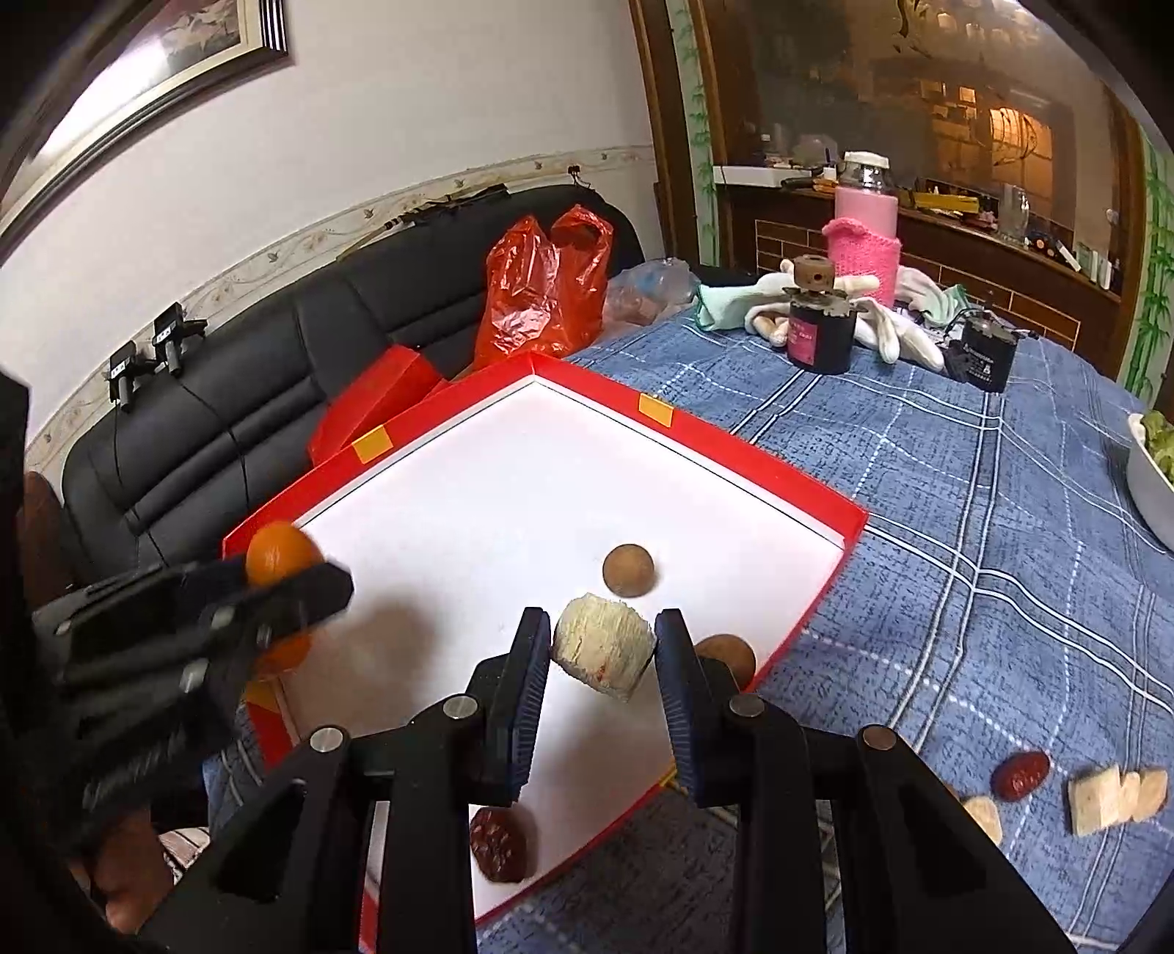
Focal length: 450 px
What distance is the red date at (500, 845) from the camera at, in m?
0.115 m
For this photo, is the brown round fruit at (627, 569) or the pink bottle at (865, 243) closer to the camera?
the brown round fruit
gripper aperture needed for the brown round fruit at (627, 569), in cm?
2.3 cm
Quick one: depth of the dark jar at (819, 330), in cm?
30.2 cm
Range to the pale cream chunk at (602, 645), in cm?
10.8 cm
